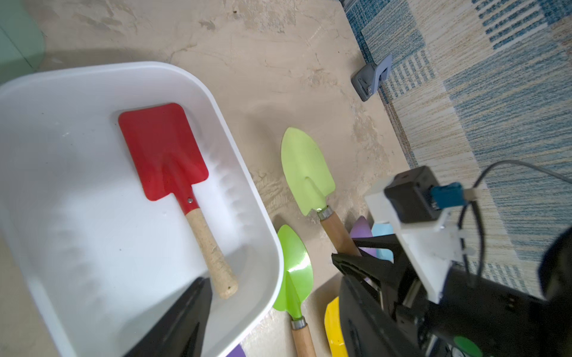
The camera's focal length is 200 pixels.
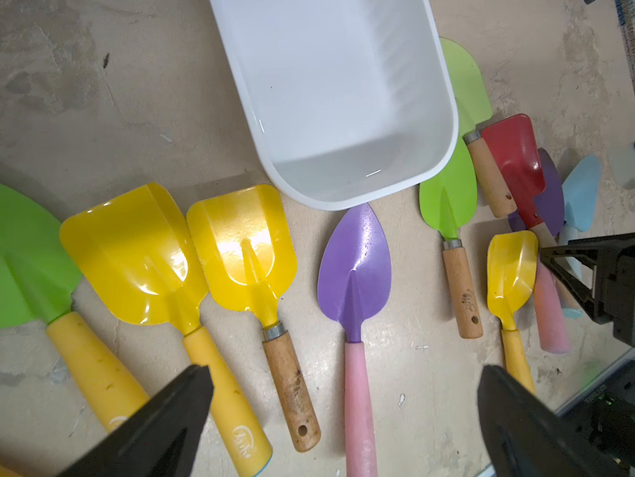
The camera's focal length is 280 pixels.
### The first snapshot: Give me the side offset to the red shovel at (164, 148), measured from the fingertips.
12.2 centimetres left

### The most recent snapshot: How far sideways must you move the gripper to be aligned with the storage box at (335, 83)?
1.0 centimetres left

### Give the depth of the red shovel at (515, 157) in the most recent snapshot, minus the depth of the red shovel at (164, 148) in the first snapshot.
10.4 centimetres

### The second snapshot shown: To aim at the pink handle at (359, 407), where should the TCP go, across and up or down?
1.2 centimetres right, 14.9 centimetres down

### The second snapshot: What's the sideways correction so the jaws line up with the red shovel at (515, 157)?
19.4 centimetres right

